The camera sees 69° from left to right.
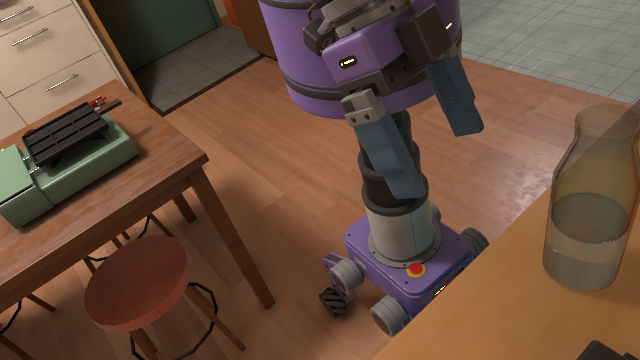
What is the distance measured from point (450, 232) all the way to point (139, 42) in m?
3.08

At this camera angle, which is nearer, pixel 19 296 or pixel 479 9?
pixel 19 296

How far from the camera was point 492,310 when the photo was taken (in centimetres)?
56.0

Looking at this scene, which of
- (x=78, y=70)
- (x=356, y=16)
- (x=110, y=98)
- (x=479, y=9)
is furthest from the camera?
(x=479, y=9)

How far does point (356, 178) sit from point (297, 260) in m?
0.49

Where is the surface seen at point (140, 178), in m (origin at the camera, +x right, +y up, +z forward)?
(-0.465, 0.004, 1.199)

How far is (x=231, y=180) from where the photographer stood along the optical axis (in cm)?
228.6

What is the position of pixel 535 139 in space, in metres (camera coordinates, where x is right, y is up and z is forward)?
(0.923, 0.174, 1.984)

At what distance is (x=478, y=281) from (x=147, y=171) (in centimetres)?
91.6

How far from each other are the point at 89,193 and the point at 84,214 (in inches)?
3.22

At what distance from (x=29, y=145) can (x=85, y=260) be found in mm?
771

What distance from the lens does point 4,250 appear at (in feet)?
3.66

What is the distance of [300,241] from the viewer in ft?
6.17

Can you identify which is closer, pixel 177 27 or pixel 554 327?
pixel 554 327

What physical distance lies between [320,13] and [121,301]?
0.99 metres

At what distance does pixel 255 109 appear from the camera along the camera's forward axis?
8.942 feet

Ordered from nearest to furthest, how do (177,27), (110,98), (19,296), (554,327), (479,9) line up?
(554,327), (19,296), (110,98), (479,9), (177,27)

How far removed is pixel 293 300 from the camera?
5.516 ft

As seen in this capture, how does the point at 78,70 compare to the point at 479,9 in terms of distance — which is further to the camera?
the point at 479,9

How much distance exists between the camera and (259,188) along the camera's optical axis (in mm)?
2189

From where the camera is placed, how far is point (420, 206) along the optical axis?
42.65 inches

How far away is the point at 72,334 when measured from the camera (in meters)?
1.81

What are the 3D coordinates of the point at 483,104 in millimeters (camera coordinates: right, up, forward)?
(792, 366, 2244)
